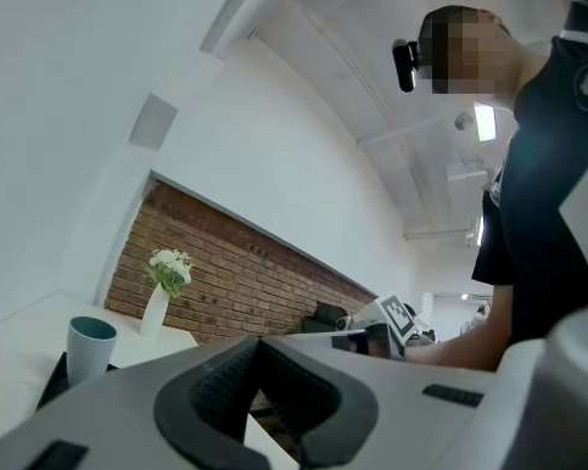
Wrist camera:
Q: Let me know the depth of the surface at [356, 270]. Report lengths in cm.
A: 182.8 cm
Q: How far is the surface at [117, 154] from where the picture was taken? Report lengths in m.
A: 0.511 m
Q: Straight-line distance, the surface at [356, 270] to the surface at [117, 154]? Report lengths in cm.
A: 199.5 cm
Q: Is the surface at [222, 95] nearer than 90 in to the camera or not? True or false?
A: true
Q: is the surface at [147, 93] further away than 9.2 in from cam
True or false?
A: true
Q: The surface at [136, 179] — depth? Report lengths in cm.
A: 57.6 cm
